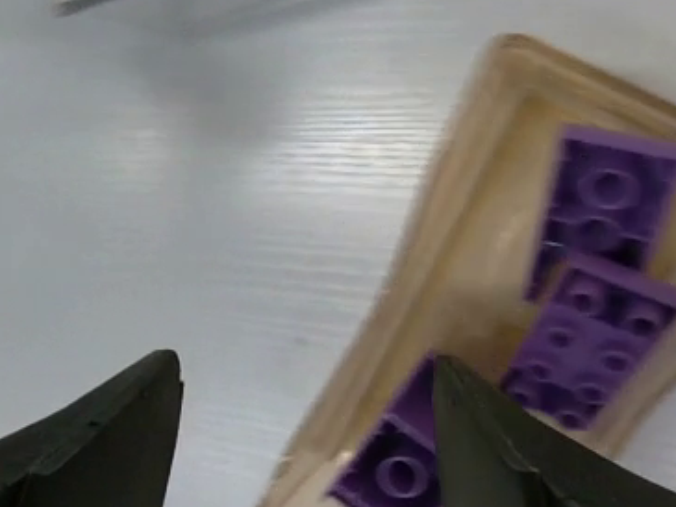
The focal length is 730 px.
- Looking at this image, would you say the purple brick seen at (x=386, y=485) sits within 4 cm of the gripper's fingertips in a direct line?
= No.
- Lateral alignment with the purple lego seen at (x=617, y=180): which direction should the gripper move?
= right
- Which way in the image, up or down, should the robot move the purple brick seen at (x=386, y=485) to put it at the purple lego seen at (x=617, y=180)?
= up
- Is the gripper's fingertip position past the purple lego seen at (x=617, y=180) after moving 4.4 cm forward?
= No.
